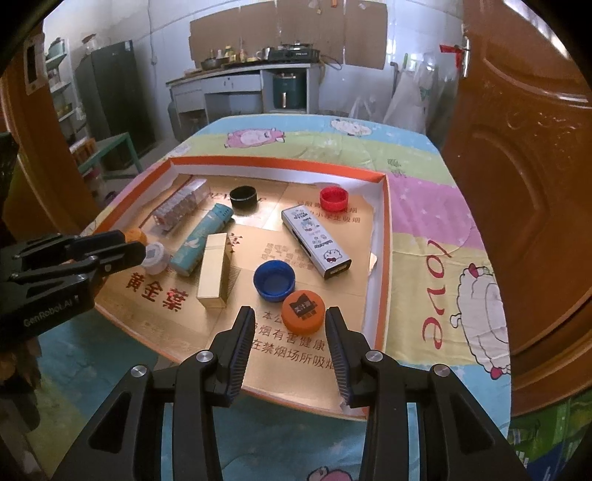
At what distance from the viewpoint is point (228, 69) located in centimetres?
117.3

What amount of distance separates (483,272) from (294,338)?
0.20m

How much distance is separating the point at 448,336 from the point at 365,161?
0.27 m

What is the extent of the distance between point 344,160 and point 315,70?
145.5 cm

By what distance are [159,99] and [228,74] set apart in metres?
1.36

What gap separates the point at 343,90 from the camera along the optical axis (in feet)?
4.88

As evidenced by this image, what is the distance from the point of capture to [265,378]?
0.13 meters

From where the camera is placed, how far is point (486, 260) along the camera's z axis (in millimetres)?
186

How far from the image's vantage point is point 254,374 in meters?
0.13

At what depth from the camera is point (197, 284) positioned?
18.0 cm

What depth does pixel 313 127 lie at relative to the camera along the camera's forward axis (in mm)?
413

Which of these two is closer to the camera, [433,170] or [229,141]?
[433,170]

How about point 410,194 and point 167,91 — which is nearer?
point 410,194

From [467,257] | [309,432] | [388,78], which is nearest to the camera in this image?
[309,432]

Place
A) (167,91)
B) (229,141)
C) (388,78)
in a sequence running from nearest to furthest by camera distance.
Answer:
(229,141) → (388,78) → (167,91)

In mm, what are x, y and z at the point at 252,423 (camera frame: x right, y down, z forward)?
(-24, 105, 111)

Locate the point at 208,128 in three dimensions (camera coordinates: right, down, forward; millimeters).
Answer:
(-200, -300, 467)

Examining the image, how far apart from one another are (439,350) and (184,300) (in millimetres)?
204

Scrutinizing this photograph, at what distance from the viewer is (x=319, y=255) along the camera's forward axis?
17.8 cm

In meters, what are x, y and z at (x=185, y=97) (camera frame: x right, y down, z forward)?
(-0.876, -1.287, 1.412)

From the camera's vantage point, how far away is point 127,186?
1.014 ft

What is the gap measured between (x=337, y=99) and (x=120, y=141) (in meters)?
1.68

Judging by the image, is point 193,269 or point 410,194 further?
point 410,194
